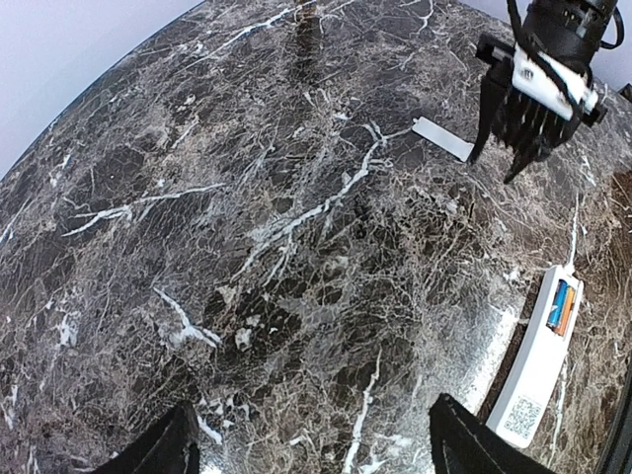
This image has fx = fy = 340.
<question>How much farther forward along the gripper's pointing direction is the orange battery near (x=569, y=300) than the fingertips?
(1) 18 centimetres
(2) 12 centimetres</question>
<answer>2</answer>
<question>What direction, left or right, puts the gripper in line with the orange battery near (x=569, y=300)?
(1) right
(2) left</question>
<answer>1</answer>
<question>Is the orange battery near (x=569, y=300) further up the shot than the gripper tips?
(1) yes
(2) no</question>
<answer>1</answer>
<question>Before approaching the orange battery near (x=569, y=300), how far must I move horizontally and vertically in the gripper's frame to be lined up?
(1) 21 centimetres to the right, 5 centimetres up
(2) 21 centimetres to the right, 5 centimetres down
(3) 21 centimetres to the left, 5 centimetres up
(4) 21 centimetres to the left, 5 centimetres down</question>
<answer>2</answer>
